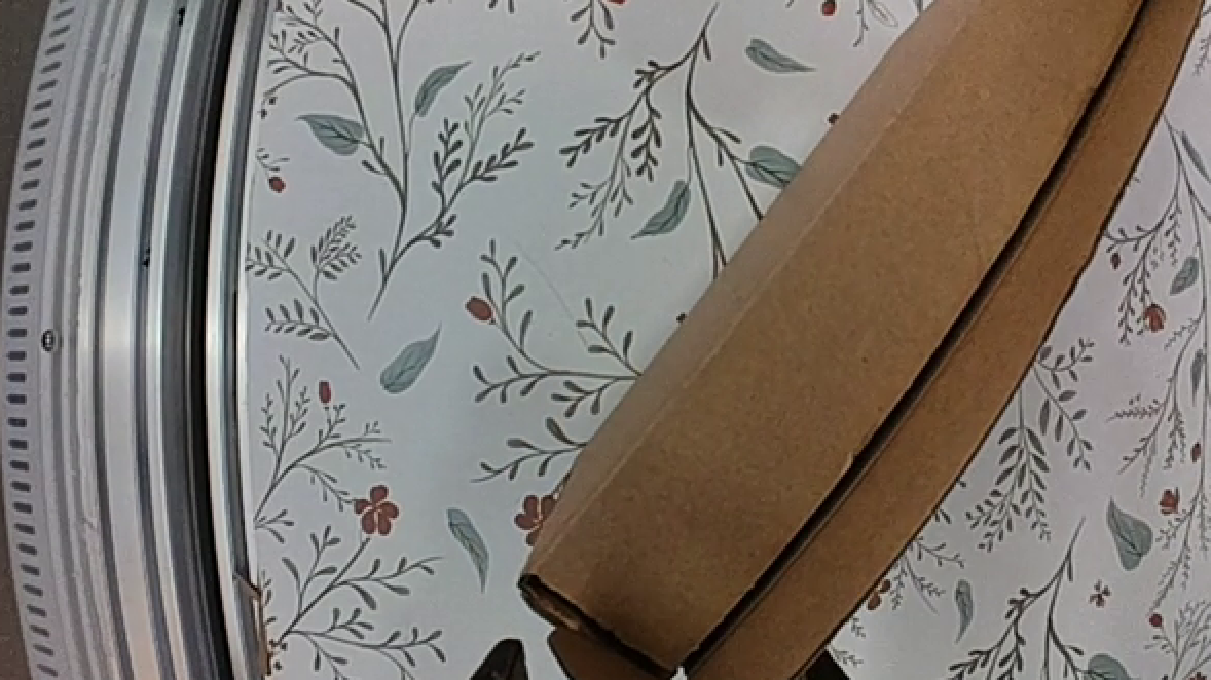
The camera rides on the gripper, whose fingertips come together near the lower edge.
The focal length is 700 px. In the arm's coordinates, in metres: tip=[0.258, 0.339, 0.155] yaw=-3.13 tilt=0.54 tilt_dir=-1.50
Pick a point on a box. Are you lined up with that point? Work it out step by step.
Box: pixel (823, 395)
Spot straight below the gripper: (656, 646)
Offset right in the picture ≈ 0.027 m
Offset up in the picture ≈ 0.040 m
Picture right, in the arm's axes = (cos(yaw), sin(yaw)) = (cos(-3.13), sin(-3.13)) = (-1.000, -0.012)
Picture up, in the arm's axes = (-sin(yaw), cos(yaw)) = (0.012, -1.000)
Move = offset right · picture right + offset up · picture up = 0.027 · (-1.000, -0.012) + 0.040 · (0.012, -1.000) = (-0.027, -0.040) m
Target = tip + move = (0.258, 0.339) + (-0.027, -0.040) = (0.231, 0.299) m
Distance to move = √((-0.027)² + (-0.040)²) = 0.048 m
Lined up (within 0.02 m)? 0.048 ≥ 0.02, so no
